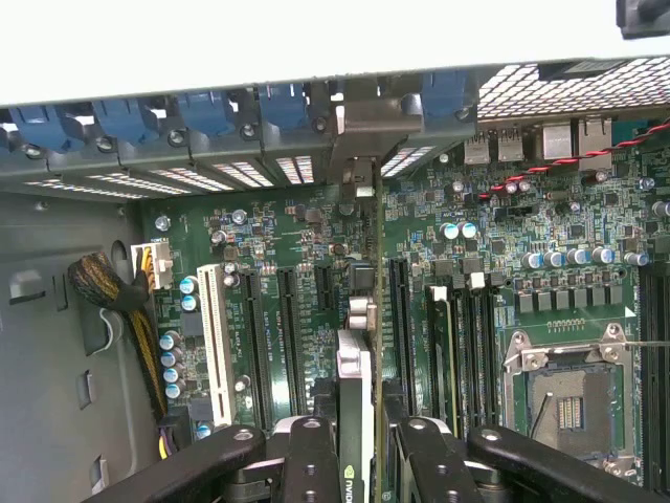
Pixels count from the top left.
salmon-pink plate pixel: can't see any salmon-pink plate
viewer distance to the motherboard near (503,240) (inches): 9.1
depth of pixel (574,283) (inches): 9.1
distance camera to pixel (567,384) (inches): 9.3
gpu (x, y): (354,365)
